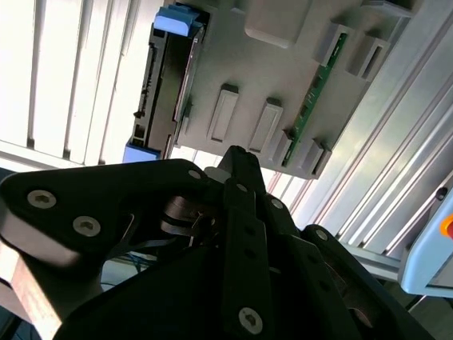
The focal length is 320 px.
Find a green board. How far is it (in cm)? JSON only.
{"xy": [323, 74], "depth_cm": 29.2}
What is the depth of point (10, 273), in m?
0.079
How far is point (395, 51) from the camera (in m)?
0.302
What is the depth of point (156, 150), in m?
0.190
